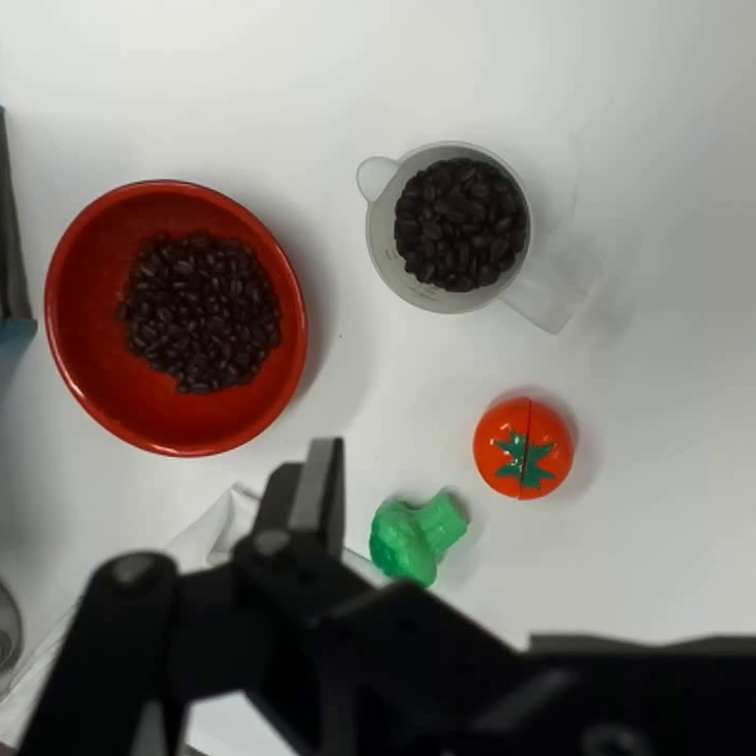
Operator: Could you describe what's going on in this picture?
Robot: A dark robotic gripper reaches over a white surface holding a few kitchen-style items. There is a red bowl and a clear measuring cup, each with dark beans inside, along with a toy tomato and a green toy broccoli. A white cloth or bag lies partly hidden behind the gripper.
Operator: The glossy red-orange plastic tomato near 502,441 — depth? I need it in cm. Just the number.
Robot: 43.9
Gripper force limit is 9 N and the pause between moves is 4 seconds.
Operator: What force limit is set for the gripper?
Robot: 9 N.
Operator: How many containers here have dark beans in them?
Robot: Two.
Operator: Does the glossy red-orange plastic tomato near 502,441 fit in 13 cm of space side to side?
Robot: yep
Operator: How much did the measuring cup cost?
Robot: Can't tell from the photo.
